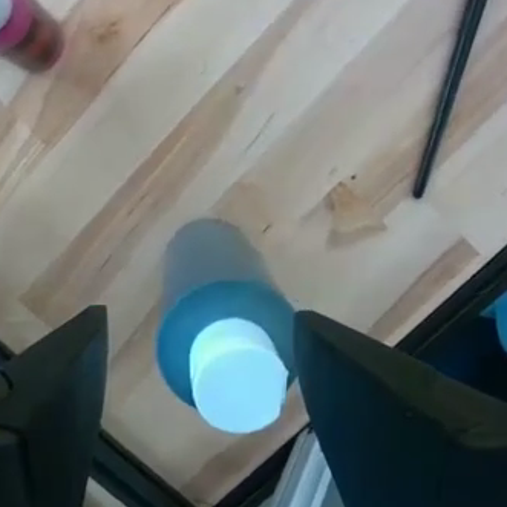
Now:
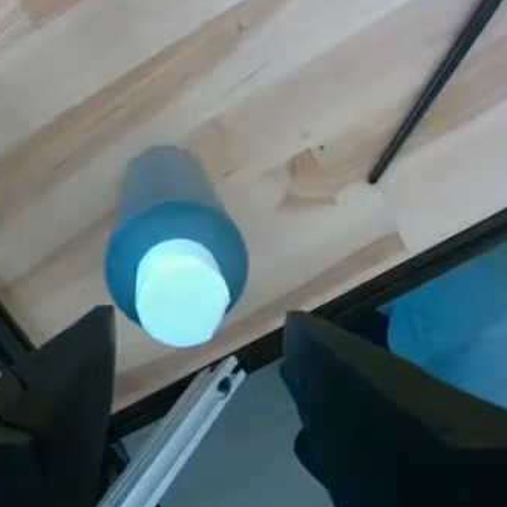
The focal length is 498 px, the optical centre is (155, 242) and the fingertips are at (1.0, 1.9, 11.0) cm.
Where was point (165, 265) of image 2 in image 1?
[214, 351]
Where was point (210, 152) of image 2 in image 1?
[244, 212]
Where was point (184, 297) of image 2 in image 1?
[241, 380]
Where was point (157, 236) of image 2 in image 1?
[202, 321]
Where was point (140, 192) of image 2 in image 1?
[180, 275]
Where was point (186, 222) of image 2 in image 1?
[227, 301]
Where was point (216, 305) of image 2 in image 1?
[276, 380]
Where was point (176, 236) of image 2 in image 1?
[221, 317]
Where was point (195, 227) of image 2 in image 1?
[236, 303]
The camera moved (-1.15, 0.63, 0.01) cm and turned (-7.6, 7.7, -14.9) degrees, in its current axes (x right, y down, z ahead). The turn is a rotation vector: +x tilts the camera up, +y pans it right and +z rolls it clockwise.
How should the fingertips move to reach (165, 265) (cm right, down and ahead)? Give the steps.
Match in image 1: (214, 351)
Lens distortion: small
With the camera's turn undone = (214, 351) rotated by (7.6, -7.7, 14.9) degrees = (126, 286)
Parallax in x = 126 - 165 = -39 px
Pixels from centre = 126 - 155 = -29 px
Depth = (focal length * move right - pixels from centre * move ahead) / parallax = (498 * (-1.15) - (-29) * 0.01) / (-39) = (-572.7 - (-0.29)) / (-39) = -572.41 / (-39) = 14.7 cm
Right of the camera = (x - centre x) * depth / focal length = (165 - 155) * 14.7 / 498 = 0.3 cm
Down from the camera = (y - centre y) * depth / focal length = (265 - 242) * 14.7 / 498 = 0.7 cm
From the fingertips = (right, down, depth) - fingertips = (0.3, 0.7, 14.7) - (1.0, 1.9, 11.0) = (-0.7, -1.2, 3.7) cm
Is that point where the fingertips would close? no
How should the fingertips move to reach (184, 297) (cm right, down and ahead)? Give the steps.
Match in image 1: (241, 380)
Lens distortion: small
With the camera's turn undone = (241, 380) rotated by (7.6, -7.7, 14.9) degrees = (144, 319)
Parallax in x = 144 - 184 = -40 px
Pixels from centre = 144 - 155 = -11 px
Depth = (focal length * move right - pixels from centre * move ahead) / parallax = (498 * (-1.15) - (-11) * 0.01) / (-40) = (-572.7 - (-0.11)) / (-40) = -572.59 / (-40) = 14.3 cm
Right of the camera = (x - centre x) * depth / focal length = (184 - 155) * 14.3 / 498 = 0.8 cm
Down from the camera = (y - centre y) * depth / focal length = (297 - 242) * 14.3 / 498 = 1.6 cm
From the fingertips = (right, down, depth) - fingertips = (0.8, 1.6, 14.3) - (1.0, 1.9, 11.0) = (-0.2, -0.3, 3.3) cm
Is that point where the fingertips would close? no
